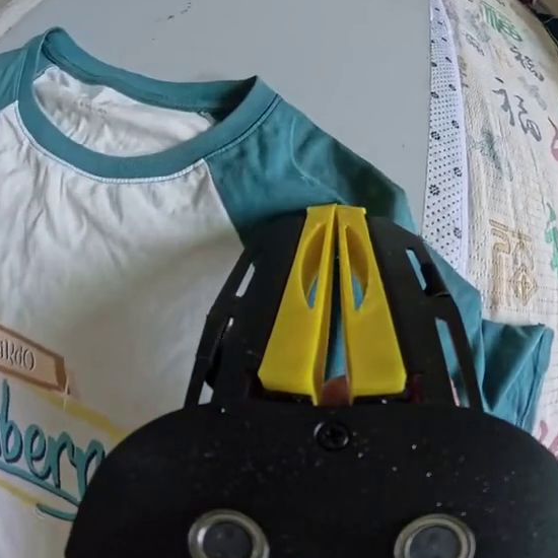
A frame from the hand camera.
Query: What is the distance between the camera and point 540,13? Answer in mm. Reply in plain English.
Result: The camera sees point 540,13 at a depth of 517 mm.
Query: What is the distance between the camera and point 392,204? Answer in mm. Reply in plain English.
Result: The camera sees point 392,204 at a depth of 180 mm.
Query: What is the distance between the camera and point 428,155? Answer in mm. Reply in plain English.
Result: The camera sees point 428,155 at a depth of 217 mm.
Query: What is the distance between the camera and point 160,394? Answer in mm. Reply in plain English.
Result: The camera sees point 160,394 at a depth of 151 mm.
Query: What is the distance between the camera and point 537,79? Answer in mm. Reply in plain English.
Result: The camera sees point 537,79 at a depth of 340 mm.
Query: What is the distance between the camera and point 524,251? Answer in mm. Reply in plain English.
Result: The camera sees point 524,251 at a depth of 226 mm.
